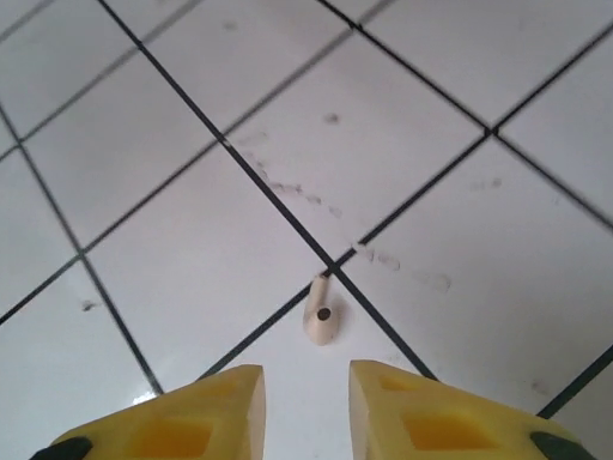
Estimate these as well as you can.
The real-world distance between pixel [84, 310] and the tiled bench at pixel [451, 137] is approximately 20.8 centimeters.
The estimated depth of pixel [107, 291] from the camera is 24.6 centimeters.
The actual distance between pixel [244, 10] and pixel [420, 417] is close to 28.2 centimeters.
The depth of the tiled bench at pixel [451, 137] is 23.2 centimeters.
